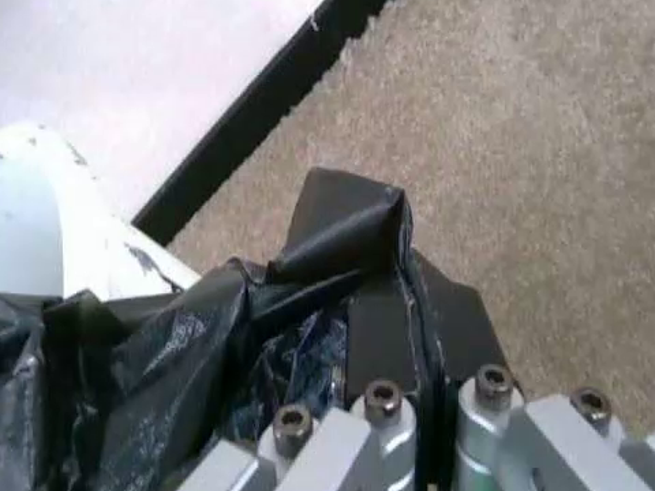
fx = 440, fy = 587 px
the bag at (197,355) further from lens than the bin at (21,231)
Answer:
No.
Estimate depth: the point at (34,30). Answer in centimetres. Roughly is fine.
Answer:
42 cm.
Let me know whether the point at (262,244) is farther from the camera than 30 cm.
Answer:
Yes.
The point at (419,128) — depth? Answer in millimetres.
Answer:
427 mm.
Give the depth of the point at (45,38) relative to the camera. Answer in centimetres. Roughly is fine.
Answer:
43 cm.
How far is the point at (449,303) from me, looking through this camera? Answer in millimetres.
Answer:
116 mm.
